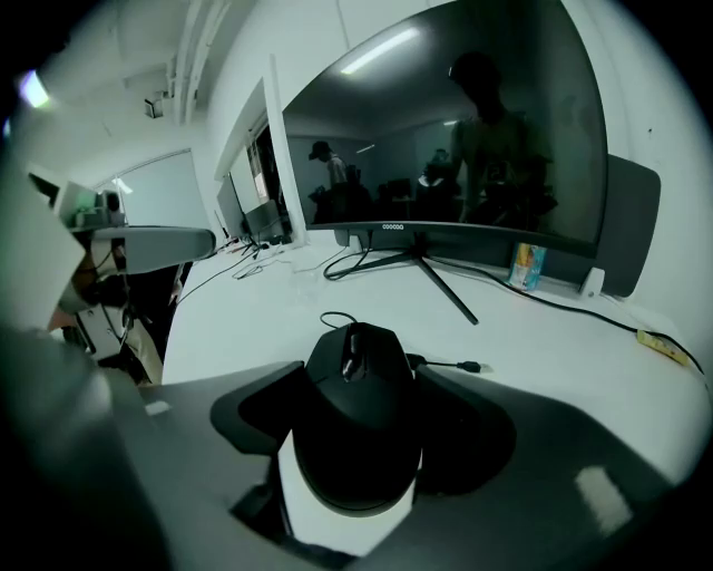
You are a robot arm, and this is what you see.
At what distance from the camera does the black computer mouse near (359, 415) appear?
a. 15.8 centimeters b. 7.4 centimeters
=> b.
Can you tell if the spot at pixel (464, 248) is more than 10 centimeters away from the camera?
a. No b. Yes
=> b.
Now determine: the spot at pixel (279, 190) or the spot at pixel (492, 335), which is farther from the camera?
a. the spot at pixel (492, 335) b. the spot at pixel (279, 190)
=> b.
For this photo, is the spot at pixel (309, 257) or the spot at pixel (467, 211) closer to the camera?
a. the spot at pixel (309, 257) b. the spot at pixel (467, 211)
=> b.
